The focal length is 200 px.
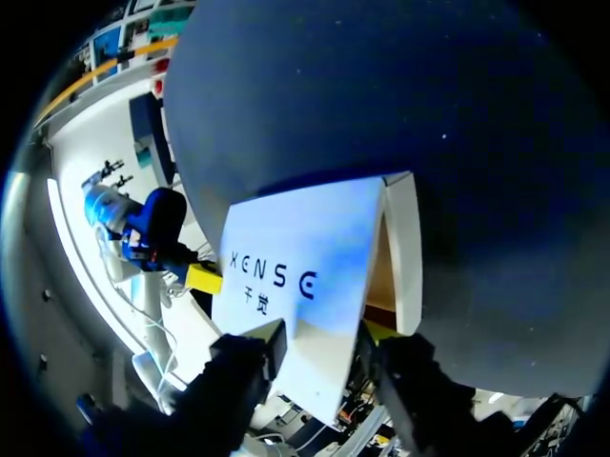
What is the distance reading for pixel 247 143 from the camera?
8.12 inches

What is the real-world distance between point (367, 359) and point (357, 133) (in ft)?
0.45

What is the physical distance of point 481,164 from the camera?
0.252 feet

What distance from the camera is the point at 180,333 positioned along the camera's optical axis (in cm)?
252.7

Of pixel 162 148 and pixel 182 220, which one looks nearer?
pixel 182 220

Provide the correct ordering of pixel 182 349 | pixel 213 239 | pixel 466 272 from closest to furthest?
pixel 466 272, pixel 213 239, pixel 182 349

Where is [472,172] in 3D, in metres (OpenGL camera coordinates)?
(0.088, 0.041, -0.084)

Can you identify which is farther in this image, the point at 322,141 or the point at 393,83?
the point at 322,141

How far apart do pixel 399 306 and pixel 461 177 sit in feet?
0.30

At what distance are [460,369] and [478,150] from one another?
233mm

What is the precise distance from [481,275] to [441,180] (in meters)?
0.07

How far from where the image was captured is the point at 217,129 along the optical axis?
236 mm

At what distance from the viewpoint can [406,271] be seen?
11.6cm

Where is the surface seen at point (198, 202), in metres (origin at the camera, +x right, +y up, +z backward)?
(-0.344, 0.120, -0.491)

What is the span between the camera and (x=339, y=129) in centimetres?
12.8

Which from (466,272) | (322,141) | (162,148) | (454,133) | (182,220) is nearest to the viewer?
(454,133)

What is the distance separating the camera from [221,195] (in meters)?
0.34

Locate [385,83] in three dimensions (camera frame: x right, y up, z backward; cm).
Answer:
(4.1, 9.8, -8.7)

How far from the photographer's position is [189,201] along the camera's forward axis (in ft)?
1.93

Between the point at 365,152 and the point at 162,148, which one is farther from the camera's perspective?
the point at 162,148

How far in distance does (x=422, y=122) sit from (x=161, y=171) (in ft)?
4.41

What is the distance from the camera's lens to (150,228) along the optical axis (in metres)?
0.19

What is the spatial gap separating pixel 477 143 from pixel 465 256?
0.08m
